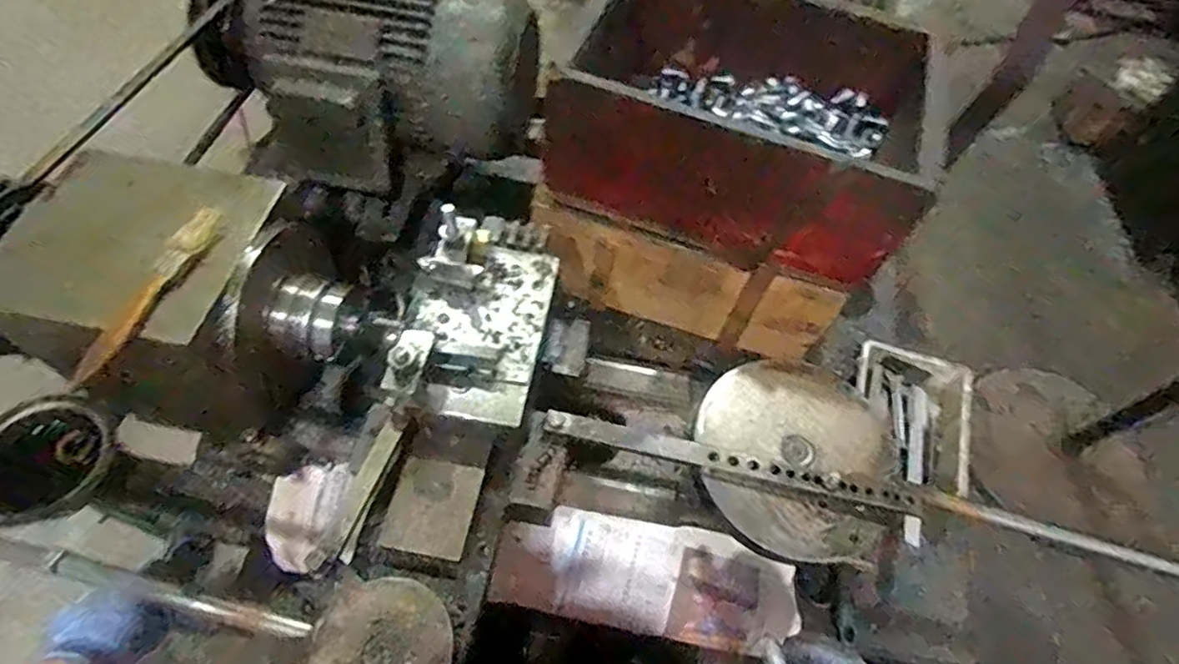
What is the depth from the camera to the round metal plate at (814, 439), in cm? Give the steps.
Edges: (799, 362), (799, 562)
Actual span across the line of sight ≈ 18.3 cm
Span in the image = 562 − 362 = 200 px
Focal length ≈ 620 px
Depth = focal length × actual span / span in the image = 620 × 18.3 / 200 = 56.7 cm
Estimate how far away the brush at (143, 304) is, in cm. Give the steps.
Edges: (218, 212), (66, 383)
Actual span across the line of sight ≈ 15.8 cm
Span in the image = √((218 − 66)² + (383 − 212)²) = 229 px
Depth = focal length × actual span / span in the image = 620 × 15.8 / 229 = 42.8 cm
